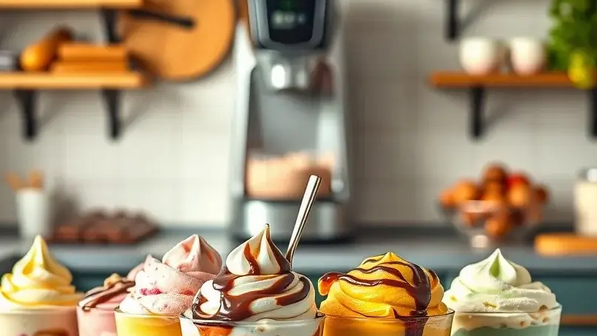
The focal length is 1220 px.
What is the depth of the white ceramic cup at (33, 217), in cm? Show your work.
Edges: (33, 188), (33, 240)
Actual size ~ 14.4 cm
Apparent size = 240 - 188 = 52 px
Depth = focal length * actual size / apparent size = 1220 * 14.4 / 52 = 337.8 cm
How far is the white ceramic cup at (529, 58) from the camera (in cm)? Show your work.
Edges: (527, 36), (527, 75)
Actual size ~ 10.4 cm
Apparent size = 75 - 36 = 39 px
Depth = focal length * actual size / apparent size = 1220 * 10.4 / 39 = 325.3 cm
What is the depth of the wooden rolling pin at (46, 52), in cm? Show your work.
Edges: (20, 68), (73, 34)
Actual size ~ 16.9 cm
Apparent size = sqrt((73 - 20)**2 + (68 - 34)**2) = 63 px
Depth = focal length * actual size / apparent size = 1220 * 16.9 / 63 = 327.3 cm
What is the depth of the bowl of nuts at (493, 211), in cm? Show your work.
Edges: (457, 227), (531, 178)
Actual size ~ 22.4 cm
Apparent size = sqrt((531 - 457)**2 + (227 - 178)**2) = 89 px
Depth = focal length * actual size / apparent size = 1220 * 22.4 / 89 = 307.1 cm
